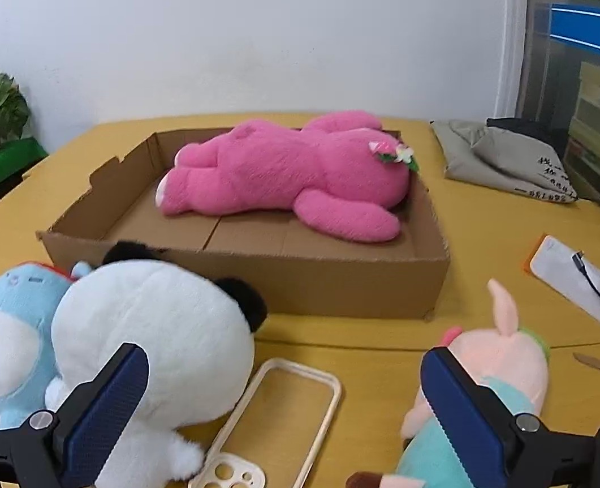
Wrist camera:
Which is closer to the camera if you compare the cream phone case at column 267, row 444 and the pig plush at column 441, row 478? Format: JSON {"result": "pig plush"}
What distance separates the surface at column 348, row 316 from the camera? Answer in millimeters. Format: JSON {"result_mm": 350}
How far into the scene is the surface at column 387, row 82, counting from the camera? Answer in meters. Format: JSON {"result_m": 0.900}
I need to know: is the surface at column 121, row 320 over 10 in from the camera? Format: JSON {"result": false}
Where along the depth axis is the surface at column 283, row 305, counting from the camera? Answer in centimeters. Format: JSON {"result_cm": 34.6}
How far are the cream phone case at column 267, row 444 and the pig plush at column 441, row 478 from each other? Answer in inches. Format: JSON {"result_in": 5.8}
